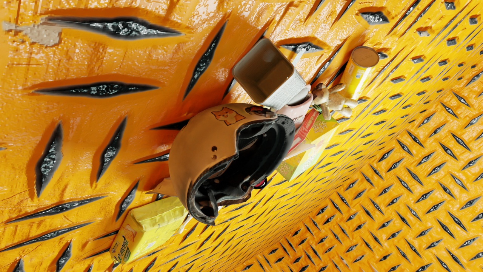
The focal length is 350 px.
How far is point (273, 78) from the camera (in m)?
0.595
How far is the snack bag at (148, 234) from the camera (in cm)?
92.6
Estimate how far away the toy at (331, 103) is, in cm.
92.0
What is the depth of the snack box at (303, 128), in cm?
95.2
